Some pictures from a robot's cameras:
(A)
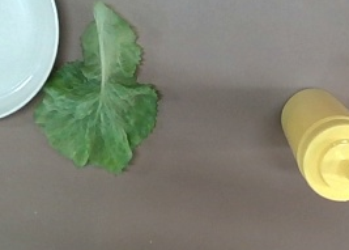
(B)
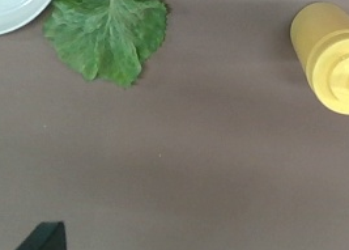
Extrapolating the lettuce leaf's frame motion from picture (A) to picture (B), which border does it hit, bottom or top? Top
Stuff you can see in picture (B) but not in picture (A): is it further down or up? Down
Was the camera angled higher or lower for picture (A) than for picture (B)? Higher
